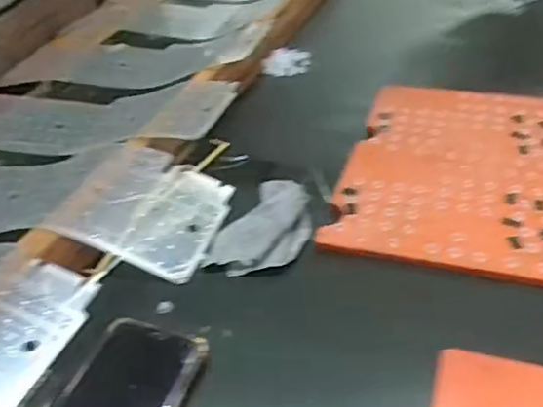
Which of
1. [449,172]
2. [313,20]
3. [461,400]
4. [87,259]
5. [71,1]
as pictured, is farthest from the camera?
[71,1]

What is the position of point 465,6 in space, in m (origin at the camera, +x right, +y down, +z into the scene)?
(0.282, -0.287, 0.880)

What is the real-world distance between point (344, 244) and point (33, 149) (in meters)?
0.375

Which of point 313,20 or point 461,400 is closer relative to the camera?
point 461,400

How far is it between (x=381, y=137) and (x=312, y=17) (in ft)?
1.081

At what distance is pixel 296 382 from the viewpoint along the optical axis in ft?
1.619

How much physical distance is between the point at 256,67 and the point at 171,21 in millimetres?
320

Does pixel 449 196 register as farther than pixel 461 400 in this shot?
Yes

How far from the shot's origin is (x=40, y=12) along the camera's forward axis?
2.975ft

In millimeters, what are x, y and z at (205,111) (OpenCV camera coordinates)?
(-66, -92, 609)

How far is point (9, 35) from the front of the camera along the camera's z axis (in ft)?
2.773

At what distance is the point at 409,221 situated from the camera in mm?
515

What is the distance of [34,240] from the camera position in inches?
19.49

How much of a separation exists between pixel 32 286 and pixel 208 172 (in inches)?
7.96

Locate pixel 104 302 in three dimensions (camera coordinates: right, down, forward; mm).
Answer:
(-129, 77, 473)

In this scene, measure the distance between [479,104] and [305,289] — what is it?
29.3cm

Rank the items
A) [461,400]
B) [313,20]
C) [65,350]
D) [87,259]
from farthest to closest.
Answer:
[313,20]
[87,259]
[65,350]
[461,400]

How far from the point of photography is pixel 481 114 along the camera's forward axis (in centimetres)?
63.3

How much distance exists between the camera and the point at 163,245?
20.44 inches

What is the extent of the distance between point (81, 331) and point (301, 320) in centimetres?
17.7

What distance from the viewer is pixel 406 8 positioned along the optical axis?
0.887m

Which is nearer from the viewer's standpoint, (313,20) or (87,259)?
(87,259)

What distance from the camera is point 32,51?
901 millimetres
